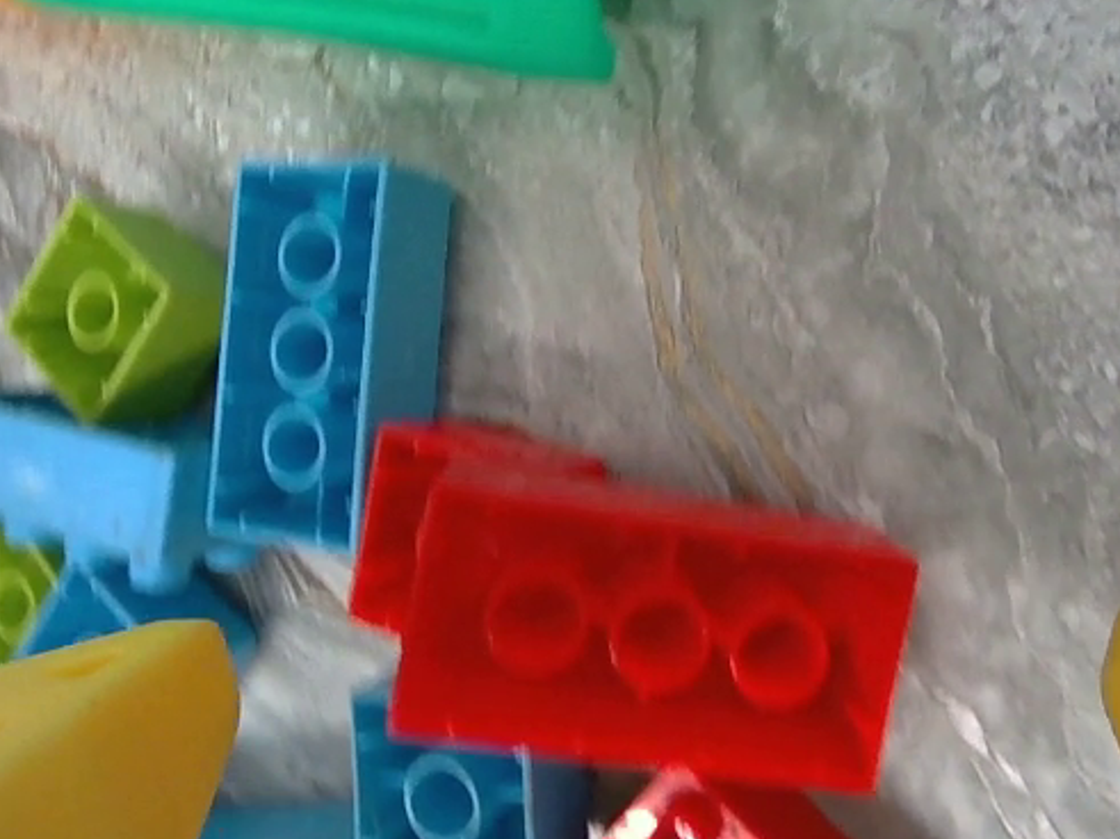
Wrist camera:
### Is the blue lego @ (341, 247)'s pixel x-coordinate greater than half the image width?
no

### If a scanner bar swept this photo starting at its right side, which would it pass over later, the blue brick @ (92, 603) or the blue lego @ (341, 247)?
the blue brick

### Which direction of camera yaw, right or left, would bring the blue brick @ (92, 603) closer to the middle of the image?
left

